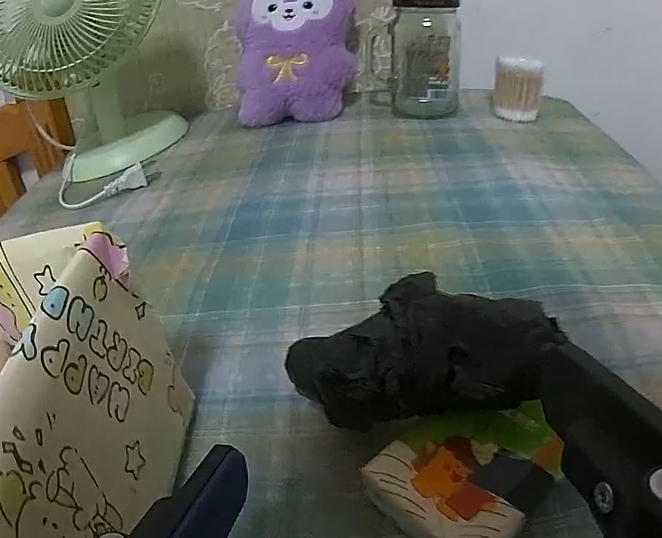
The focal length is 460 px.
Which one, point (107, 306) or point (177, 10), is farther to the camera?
point (177, 10)

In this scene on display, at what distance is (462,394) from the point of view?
140mm

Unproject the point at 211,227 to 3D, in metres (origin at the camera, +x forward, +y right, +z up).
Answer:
(0.328, -0.088, 0.031)

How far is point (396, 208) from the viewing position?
12.50 inches

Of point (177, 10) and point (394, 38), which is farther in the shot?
point (177, 10)

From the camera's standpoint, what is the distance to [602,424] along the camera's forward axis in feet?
0.207

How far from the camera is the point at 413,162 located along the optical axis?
1.255 feet

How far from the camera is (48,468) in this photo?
92 mm

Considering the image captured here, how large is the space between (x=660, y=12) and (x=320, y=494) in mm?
708

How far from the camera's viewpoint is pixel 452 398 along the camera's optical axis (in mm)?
141

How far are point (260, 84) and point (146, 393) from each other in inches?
15.93

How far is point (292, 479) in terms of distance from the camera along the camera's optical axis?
0.164m

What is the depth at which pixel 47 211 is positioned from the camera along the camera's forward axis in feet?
1.375

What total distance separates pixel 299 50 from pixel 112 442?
43.8 cm

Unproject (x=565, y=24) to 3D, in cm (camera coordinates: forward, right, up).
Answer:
(48.9, 29.0, 34.0)

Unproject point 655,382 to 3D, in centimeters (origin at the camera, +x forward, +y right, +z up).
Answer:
(17.0, 15.1, -5.1)

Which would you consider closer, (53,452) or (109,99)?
(53,452)

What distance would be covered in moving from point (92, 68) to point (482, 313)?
0.439 metres

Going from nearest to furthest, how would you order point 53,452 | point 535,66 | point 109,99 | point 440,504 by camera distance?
1. point 53,452
2. point 440,504
3. point 535,66
4. point 109,99

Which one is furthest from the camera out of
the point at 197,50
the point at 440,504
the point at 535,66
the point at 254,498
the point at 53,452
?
the point at 197,50

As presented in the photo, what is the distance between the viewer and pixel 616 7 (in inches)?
18.04

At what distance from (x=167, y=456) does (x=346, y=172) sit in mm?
274
